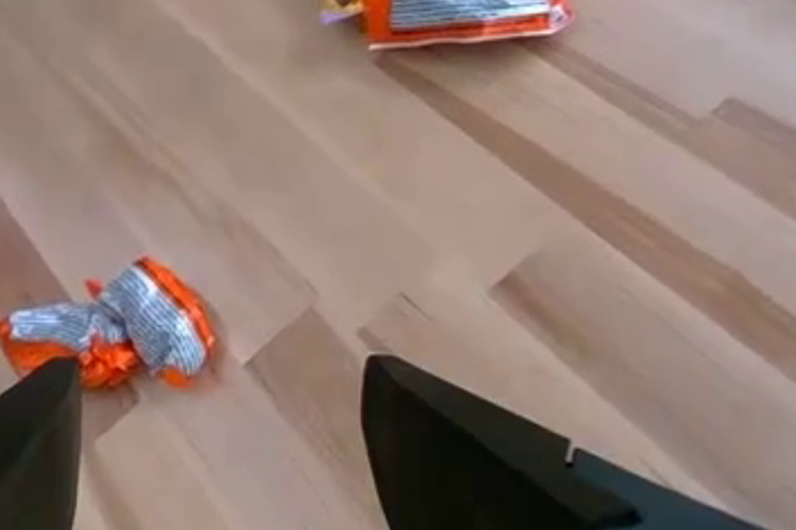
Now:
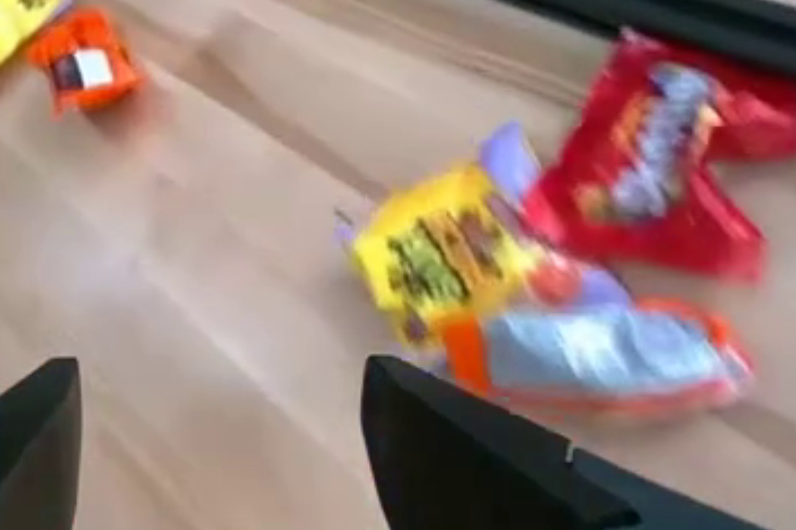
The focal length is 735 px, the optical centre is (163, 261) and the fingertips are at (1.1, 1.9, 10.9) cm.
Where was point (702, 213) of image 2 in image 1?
out of view
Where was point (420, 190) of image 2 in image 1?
out of view
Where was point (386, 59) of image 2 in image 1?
out of view
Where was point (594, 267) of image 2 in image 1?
out of view
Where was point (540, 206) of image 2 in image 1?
out of view
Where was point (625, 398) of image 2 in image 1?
[482, 24]
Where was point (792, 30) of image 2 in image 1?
out of view
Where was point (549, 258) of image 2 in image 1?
out of view
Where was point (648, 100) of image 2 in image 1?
out of view
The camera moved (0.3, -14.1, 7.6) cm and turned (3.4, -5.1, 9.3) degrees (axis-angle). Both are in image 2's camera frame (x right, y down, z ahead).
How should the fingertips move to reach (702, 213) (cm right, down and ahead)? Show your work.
Same point in image 1: out of view, so can't triangulate
Depth by eye ≈ 21.9 cm
Right of the camera ≈ 16.3 cm
Down from the camera ≈ -1.5 cm
Offset = (right, down, depth) - fingertips = (16.3, -1.5, 21.9) - (1.1, 1.9, 10.9) = (15.2, -3.4, 11.0) cm
Would closing now pinch that exact spot? no
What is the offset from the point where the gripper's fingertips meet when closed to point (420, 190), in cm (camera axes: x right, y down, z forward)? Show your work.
Same point in image 1: out of view, so can't triangulate
Depth by eye ≈ 27.5 cm
Right of the camera = (x - centre x) * depth / focal length = (420 - 163) * 27.5 / 735 = 9.6 cm
Down from the camera = (y - centre y) * depth / focal length = (190 - 261) * 27.5 / 735 = -2.7 cm
Offset = (right, down, depth) - fingertips = (9.6, -2.7, 27.5) - (1.1, 1.9, 10.9) = (8.5, -4.6, 16.6) cm
Would closing now pinch that exact spot? no
